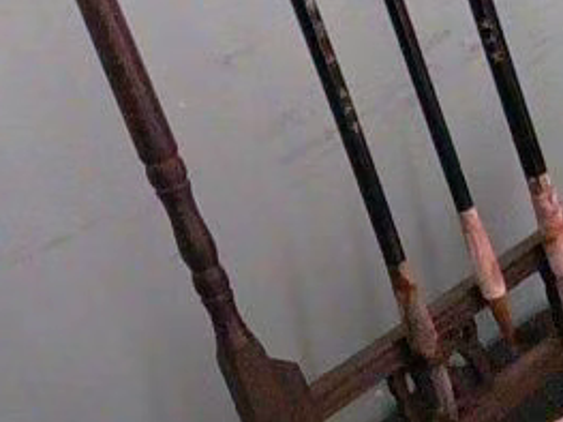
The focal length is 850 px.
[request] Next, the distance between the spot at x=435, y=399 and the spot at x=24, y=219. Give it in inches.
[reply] 7.5
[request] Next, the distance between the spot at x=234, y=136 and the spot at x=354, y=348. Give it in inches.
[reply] 5.5
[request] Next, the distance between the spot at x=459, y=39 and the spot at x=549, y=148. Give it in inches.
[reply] 3.6
